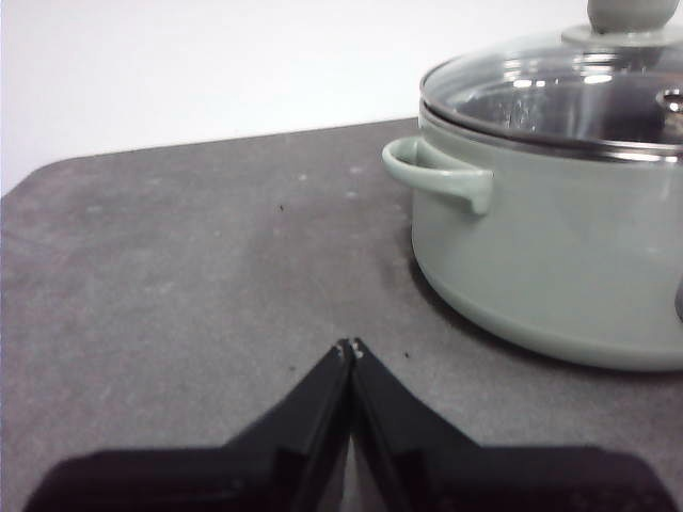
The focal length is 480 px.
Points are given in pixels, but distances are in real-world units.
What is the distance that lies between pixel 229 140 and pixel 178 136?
0.078 metres

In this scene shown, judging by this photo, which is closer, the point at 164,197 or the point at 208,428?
the point at 208,428

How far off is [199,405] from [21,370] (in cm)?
13.4

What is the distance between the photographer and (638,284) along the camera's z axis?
22.7 cm

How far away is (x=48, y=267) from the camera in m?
0.438

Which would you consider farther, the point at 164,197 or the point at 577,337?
the point at 164,197

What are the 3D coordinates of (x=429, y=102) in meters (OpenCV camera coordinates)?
(0.047, -0.090, 0.284)

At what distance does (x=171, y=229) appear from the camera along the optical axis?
1.593 feet

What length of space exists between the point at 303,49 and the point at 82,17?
0.966 feet

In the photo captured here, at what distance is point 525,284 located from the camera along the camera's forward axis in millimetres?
255

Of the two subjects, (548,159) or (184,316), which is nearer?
(548,159)

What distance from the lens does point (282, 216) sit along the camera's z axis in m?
0.494

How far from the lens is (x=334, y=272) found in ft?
1.299

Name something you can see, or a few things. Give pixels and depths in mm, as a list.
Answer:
- dark grey table (183, 277): 405 mm

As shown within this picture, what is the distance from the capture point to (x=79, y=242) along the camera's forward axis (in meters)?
0.476

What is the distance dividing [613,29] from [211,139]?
603 mm

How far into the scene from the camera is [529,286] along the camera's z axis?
25.4 centimetres

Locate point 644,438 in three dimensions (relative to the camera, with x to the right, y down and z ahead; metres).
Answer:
(0.147, 0.091, 0.242)
